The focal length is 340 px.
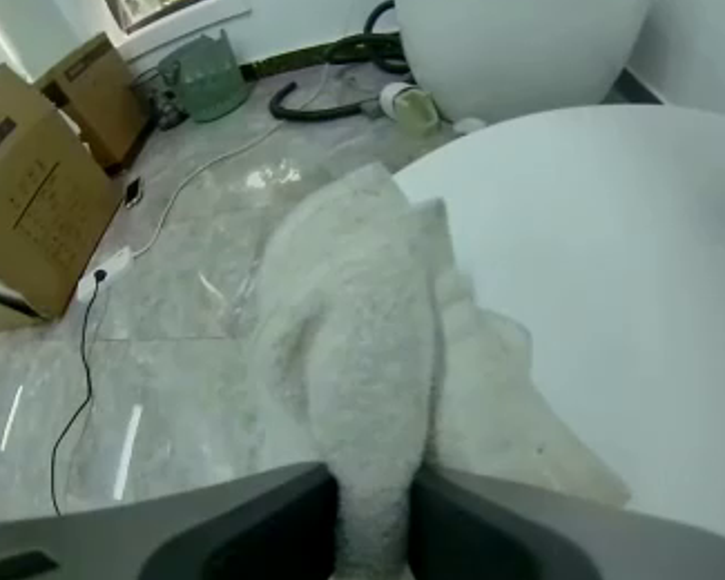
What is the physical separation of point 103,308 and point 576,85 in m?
1.495

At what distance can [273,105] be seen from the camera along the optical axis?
1.259 meters

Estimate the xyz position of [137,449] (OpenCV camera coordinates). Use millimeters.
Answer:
(-493, 348, 613)

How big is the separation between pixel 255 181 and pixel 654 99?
1.339 metres

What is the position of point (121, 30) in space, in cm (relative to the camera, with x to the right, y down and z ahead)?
(-146.6, -156.9, 145.5)

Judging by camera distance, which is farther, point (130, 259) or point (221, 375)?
point (130, 259)

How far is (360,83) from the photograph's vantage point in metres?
1.287

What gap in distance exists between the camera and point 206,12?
1.261 meters

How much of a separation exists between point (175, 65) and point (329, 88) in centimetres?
66.4

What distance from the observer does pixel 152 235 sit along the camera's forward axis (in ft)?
3.309

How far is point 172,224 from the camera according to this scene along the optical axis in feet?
3.327

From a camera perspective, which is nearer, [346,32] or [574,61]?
[574,61]

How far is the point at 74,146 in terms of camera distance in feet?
3.056

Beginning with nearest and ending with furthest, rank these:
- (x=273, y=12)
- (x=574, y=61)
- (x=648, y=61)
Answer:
(x=574, y=61) < (x=648, y=61) < (x=273, y=12)

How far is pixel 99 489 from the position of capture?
1.886 feet

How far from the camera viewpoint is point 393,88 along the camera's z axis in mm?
986

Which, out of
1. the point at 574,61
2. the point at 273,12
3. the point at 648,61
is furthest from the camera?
the point at 273,12

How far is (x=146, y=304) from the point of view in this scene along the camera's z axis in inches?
33.09

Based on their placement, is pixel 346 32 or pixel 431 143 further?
pixel 346 32

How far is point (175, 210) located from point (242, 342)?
64.8 centimetres

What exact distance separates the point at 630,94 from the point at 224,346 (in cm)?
152.4

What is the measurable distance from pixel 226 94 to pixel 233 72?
123 millimetres

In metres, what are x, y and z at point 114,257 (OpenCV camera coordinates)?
(-0.824, -0.106, 0.969)
